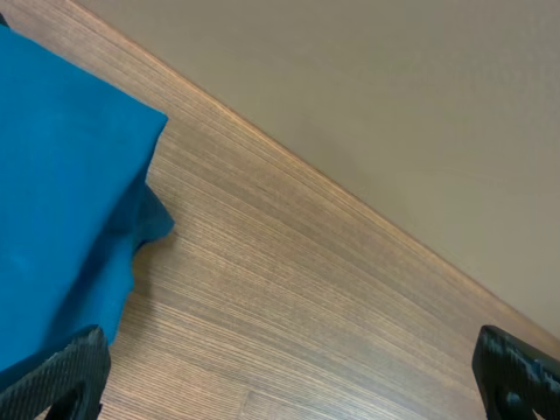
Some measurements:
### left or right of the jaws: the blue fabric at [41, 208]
With respect to the fingers, the blue fabric at [41, 208] is located on the left.

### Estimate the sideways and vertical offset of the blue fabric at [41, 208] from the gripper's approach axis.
The alignment correction needed for the blue fabric at [41, 208] in the gripper's frame is 14.4 cm to the left and 2.1 cm down.

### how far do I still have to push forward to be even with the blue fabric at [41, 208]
The approach depth from the fingertips to the blue fabric at [41, 208] is about 12.2 cm.

